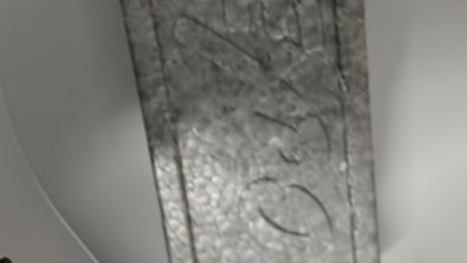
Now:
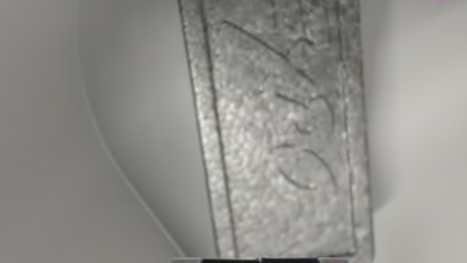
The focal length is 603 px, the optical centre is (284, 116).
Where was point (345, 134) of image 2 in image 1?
[345, 165]
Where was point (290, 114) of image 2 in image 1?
[272, 138]
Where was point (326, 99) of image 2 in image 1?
[320, 120]
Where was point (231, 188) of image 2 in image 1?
[196, 233]
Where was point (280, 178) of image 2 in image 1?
[260, 221]
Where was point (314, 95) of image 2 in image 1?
[304, 113]
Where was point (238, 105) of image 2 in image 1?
[202, 127]
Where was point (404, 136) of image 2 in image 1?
[419, 161]
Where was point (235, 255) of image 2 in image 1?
out of view
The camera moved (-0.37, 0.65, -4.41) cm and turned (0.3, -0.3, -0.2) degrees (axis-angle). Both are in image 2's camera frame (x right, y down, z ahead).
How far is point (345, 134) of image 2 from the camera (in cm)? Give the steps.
Match in image 1: (345, 165)
Lens distortion: small
Without the rotation = (345, 165) rotated by (-0.3, 0.3, 0.2) degrees = (348, 168)
Parallax in y = 168 - 134 = 34 px
Pixels from centre = 168 - 116 = 52 px
Depth = (focal length * move down - pixels from centre * move ahead) / parallax = (603 * 0.65 - 52 * (-4.41)) / 34 = (391.95 - (-229.32)) / 34 = 621.27 / 34 = 18.3 cm
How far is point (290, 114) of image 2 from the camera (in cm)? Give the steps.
Match in image 1: (272, 138)
Lens distortion: small
Without the rotation = (272, 138) rotated by (-0.3, 0.3, 0.2) degrees = (275, 141)
Parallax in y = 141 - 114 = 27 px
Pixels from centre = 141 - 116 = 25 px
Depth = (focal length * move down - pixels from centre * move ahead) / parallax = (603 * 0.65 - 25 * (-4.41)) / 27 = (391.95 - (-110.25)) / 27 = 502.2 / 27 = 18.6 cm
